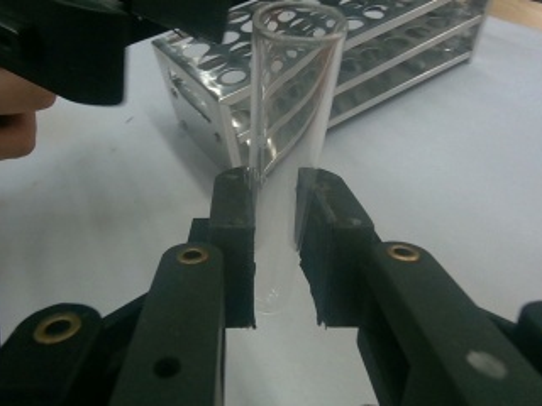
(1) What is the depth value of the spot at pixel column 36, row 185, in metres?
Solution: 0.279 metres.
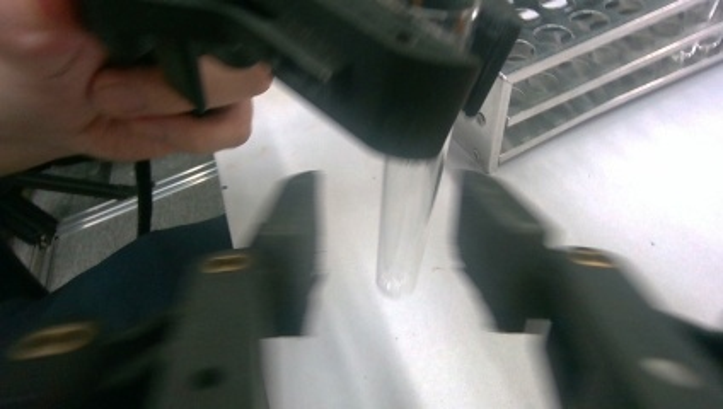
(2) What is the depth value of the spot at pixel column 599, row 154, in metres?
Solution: 0.233 metres.
